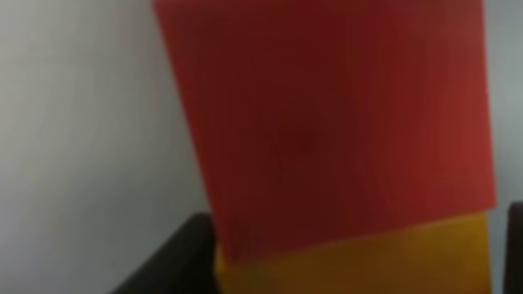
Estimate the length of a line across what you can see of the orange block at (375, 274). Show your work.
True size: about 4.5 cm
Edge pixels: (217, 280), (489, 270)
Size in the image = sqrt((489 - 217)^2 + (280 - 270)^2) = 272 px
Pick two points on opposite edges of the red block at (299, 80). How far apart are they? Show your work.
True size: about 4.2 cm
Edge pixels: (184, 105), (483, 42)
Size in the image = sqrt((483 - 184)^2 + (105 - 42)^2) = 306 px
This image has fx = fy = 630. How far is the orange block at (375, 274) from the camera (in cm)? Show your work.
Depth = focal length * true size / size in the image = 630 * 4.5 / 272 = 10.4 cm
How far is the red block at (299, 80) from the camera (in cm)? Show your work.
Depth = focal length * true size / size in the image = 630 * 4.2 / 306 = 8.6 cm
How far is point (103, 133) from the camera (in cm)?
12.2
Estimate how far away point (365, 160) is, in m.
0.092
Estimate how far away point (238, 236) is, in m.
0.095
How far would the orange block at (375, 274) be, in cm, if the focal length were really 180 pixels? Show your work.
Depth = focal length * true size / size in the image = 180 * 4.5 / 272 = 3.0 cm
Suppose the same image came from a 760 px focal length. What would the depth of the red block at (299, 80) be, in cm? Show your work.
Depth = focal length * true size / size in the image = 760 * 4.2 / 306 = 10.4 cm
